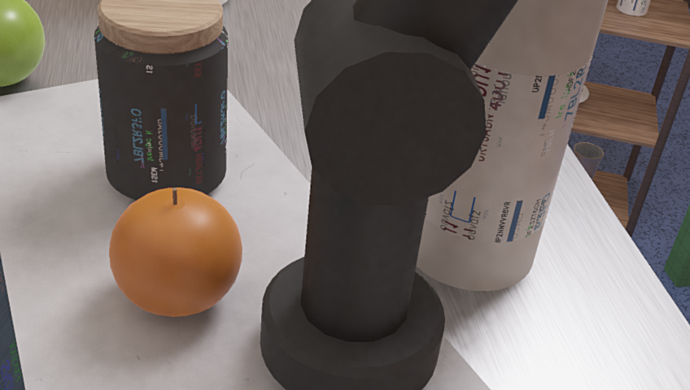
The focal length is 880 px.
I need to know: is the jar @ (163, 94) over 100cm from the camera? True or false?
False.
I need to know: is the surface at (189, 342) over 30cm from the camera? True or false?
True.
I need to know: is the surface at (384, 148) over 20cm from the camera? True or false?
True.
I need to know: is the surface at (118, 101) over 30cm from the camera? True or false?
True.
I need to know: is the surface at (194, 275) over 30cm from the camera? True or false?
True.
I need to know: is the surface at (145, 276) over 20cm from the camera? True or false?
True.
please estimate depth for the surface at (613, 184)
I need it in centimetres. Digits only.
213.9
